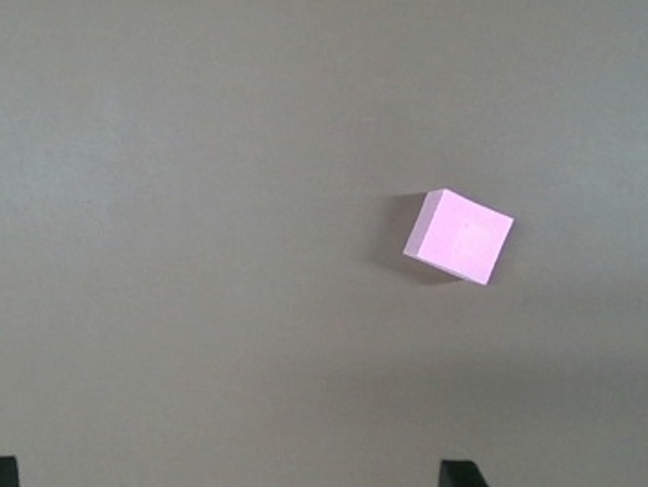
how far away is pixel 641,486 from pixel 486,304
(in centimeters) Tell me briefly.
They're about 22.3 cm apart.
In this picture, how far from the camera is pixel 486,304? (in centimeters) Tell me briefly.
Close to 65.9 cm.
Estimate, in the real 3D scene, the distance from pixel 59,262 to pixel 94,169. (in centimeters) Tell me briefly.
Close to 9.0 cm.
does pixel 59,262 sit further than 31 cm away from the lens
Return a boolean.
true
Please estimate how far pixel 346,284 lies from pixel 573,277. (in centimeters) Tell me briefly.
Roughly 20.8 cm in a straight line.
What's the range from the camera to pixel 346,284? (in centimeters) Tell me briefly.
I'd say 64.8 cm.
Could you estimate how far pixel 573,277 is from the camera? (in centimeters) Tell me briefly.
Looks like 66.5 cm.
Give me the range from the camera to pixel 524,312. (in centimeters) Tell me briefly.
The depth is 66.2 cm.
